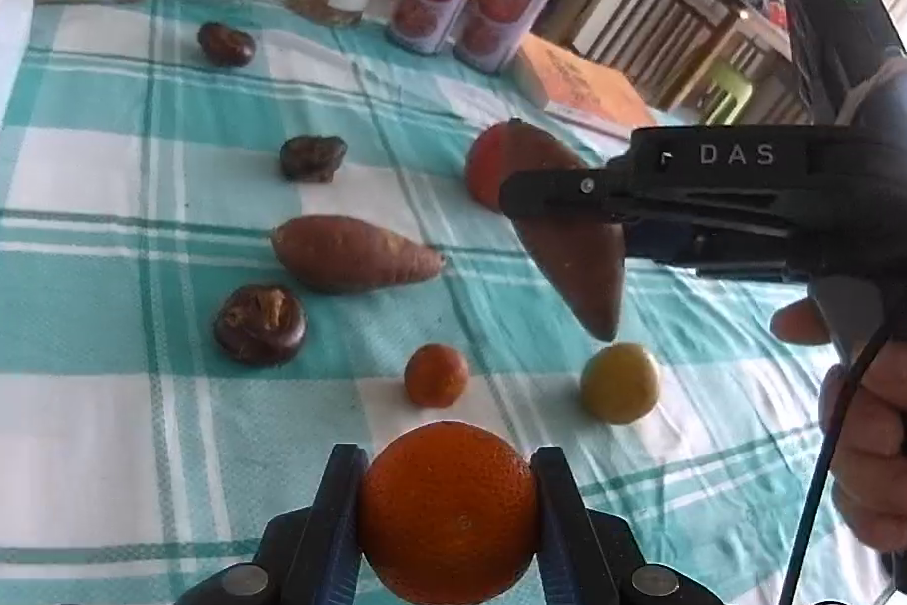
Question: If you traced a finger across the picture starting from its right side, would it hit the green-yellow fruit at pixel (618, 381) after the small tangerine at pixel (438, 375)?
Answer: no

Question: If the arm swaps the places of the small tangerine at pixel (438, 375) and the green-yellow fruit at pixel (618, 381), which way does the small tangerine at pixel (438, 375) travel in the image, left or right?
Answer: right

